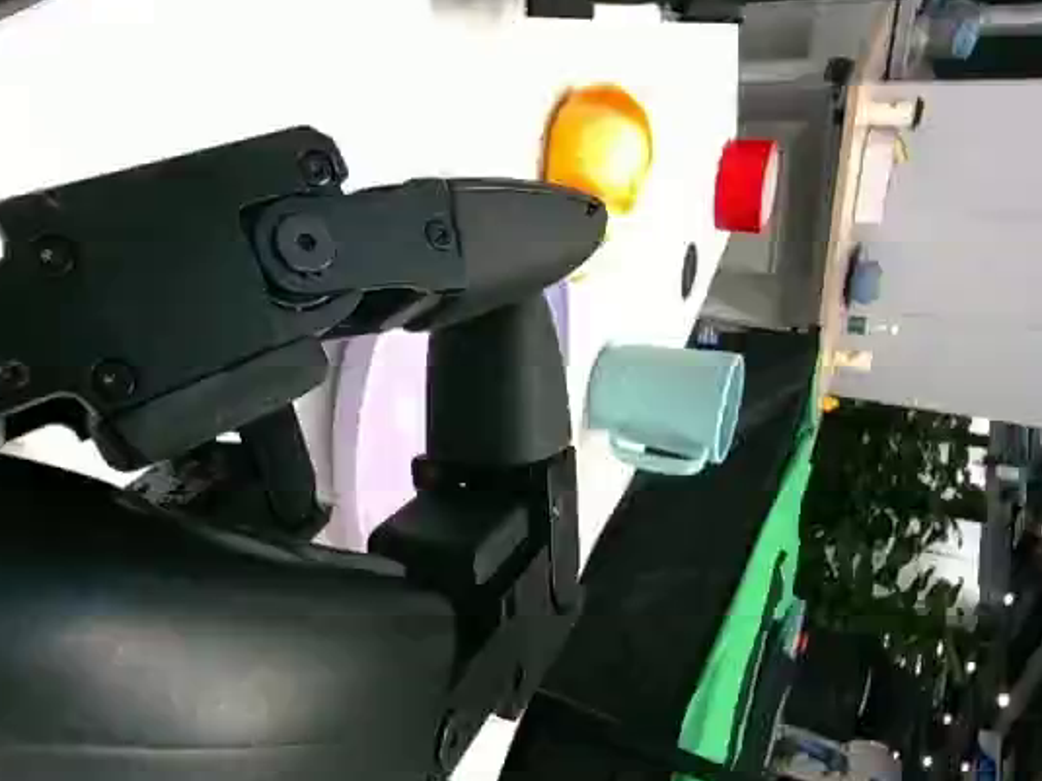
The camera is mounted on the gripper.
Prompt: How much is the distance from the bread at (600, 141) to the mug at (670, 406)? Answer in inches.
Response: Around 7.7 inches.

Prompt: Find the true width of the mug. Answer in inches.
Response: Around 4.3 inches.

